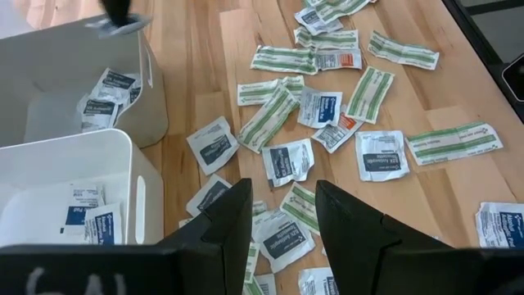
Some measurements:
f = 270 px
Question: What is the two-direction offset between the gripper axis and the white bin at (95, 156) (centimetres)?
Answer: Left: 17.6 cm and down: 4.0 cm

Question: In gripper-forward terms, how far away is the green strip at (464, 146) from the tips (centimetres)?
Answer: 16.9 cm

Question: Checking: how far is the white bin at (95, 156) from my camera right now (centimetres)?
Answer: 25.9 cm

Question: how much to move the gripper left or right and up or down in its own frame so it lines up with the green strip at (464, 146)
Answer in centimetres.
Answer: Right: 20.4 cm and down: 3.7 cm

